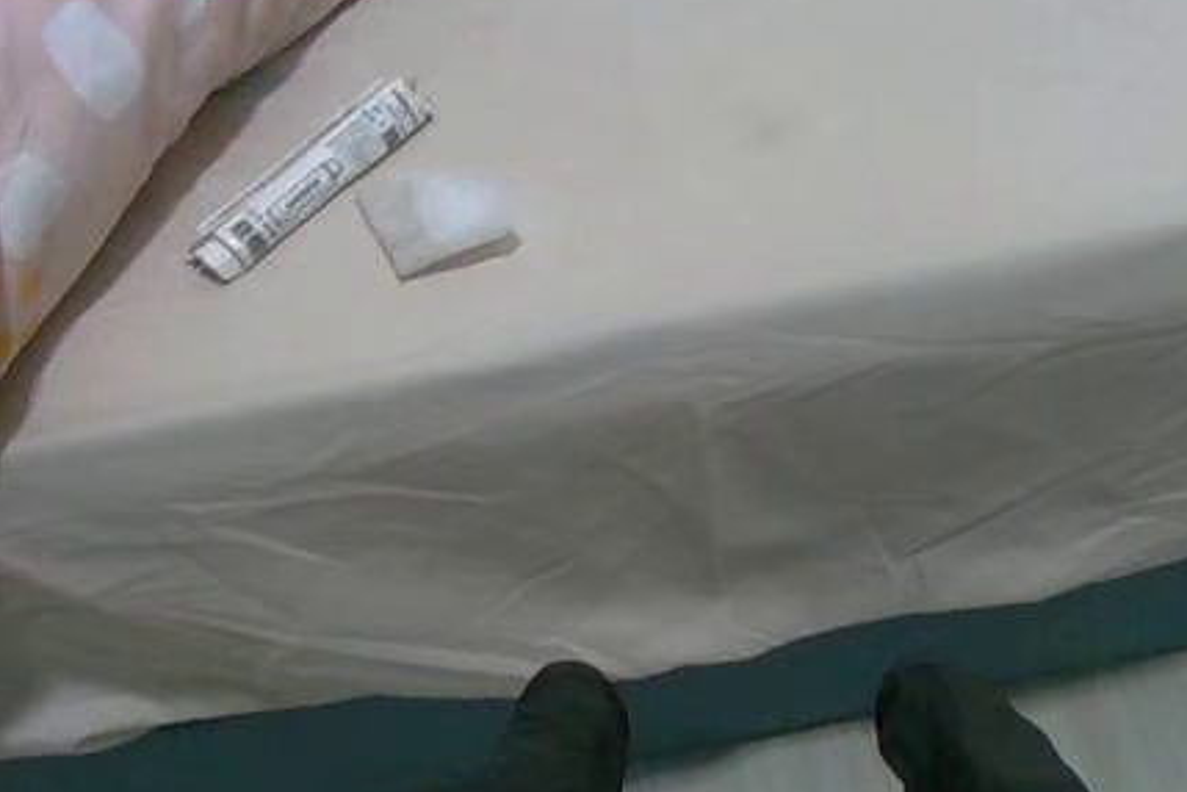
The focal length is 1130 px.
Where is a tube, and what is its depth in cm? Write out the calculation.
Position in the image: (308, 178)
Endpoints: (198, 270), (415, 94)
Size in pixels = √((415 − 198)² + (270 − 94)²) = 279 px
True size ≈ 14.2 cm
Distance from the camera = focal length × true size / size in pixels = 1130 × 14.2 / 279 = 57.5 cm
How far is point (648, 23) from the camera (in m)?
0.605
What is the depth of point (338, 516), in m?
0.529
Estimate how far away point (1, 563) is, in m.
0.519
